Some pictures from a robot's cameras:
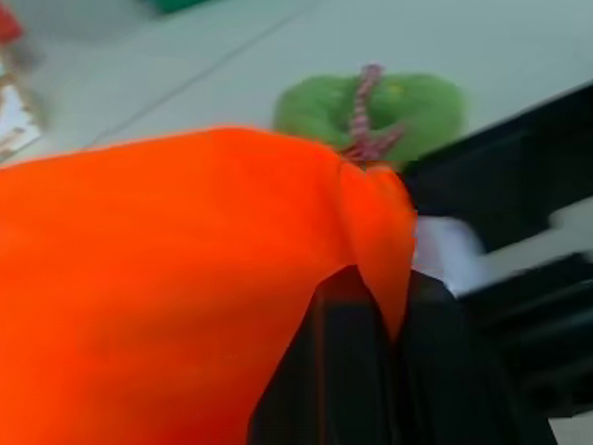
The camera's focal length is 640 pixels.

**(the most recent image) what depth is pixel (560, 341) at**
~0.086 m

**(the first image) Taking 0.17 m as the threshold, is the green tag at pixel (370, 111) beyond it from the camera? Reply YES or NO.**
YES

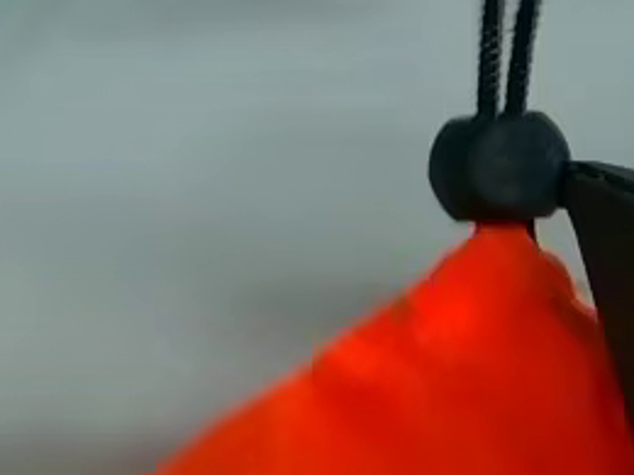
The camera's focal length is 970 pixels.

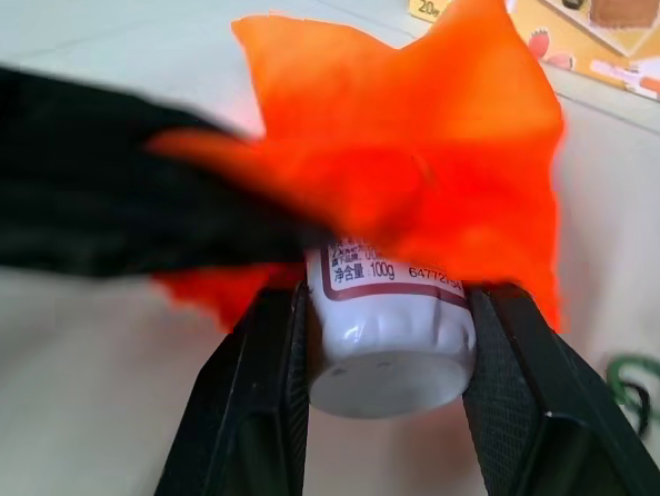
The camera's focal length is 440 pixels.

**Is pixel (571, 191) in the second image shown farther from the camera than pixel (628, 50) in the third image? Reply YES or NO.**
NO

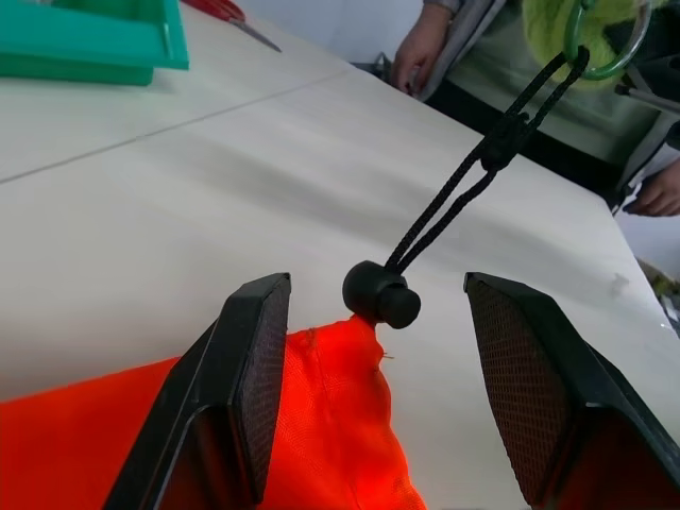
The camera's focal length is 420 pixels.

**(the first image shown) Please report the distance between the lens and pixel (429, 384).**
~0.065 m

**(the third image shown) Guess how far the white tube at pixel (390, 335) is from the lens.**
~0.069 m

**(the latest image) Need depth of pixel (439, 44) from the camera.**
~0.789 m

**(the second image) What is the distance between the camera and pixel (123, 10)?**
~0.293 m

